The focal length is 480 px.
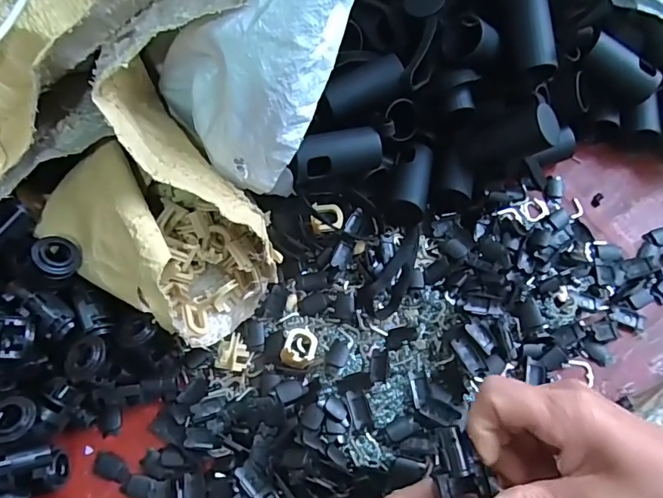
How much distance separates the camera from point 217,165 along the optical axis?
32.4cm

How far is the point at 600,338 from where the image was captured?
0.336m

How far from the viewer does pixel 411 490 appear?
242 millimetres

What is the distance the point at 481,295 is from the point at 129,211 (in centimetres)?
23.6

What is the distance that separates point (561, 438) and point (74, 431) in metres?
0.305

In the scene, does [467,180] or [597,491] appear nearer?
[597,491]

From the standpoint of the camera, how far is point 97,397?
0.309m

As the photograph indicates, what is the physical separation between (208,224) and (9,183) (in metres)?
0.121

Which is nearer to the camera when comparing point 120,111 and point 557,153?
point 120,111

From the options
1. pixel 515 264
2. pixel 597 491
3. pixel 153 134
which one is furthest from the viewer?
pixel 515 264

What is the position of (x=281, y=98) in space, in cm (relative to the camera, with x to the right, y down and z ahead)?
(-2.8, -8.6, 27.4)

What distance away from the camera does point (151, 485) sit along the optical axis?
305mm

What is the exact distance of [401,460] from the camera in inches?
11.71

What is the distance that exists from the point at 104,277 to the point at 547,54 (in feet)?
1.097

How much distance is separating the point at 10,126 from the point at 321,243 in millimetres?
211

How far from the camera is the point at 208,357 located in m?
0.334

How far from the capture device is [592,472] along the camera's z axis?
211mm

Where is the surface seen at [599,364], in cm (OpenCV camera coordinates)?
(18.7, 8.1, 33.3)

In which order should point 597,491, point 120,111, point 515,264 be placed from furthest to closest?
point 515,264 → point 120,111 → point 597,491

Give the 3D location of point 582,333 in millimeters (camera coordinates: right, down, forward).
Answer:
(176, 59, 335)

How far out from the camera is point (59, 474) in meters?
0.300

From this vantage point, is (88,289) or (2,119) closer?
(2,119)

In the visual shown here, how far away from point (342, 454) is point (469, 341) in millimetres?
111
